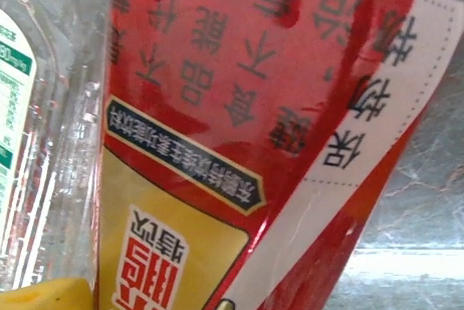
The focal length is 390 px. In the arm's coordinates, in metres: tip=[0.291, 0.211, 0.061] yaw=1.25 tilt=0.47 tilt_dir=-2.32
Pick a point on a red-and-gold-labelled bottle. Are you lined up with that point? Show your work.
Red-and-gold-labelled bottle: pixel (255, 140)
Spot straight below the gripper: (290, 294)
Error right in the picture ≈ 0.004 m
Error up in the picture ≈ 0.043 m
Picture right, in the arm's axes = (cos(yaw), sin(yaw)) = (cos(1.25), sin(1.25)) = (0.315, 0.949)
Picture up, in the arm's axes = (-sin(yaw), cos(yaw)) = (-0.949, 0.315)
Move = error right * picture right + error up * picture up = 0.004 * (0.315, 0.949) + 0.043 * (-0.949, 0.315) = (-0.040, 0.017) m
Target = tip + move = (0.291, 0.211) + (-0.040, 0.017) = (0.251, 0.228) m
Length of the move = sqrt((-0.040)^2 + 0.017^2) = 0.043 m
Lined up (within 0.02 m)? 0.043 >= 0.02, so no
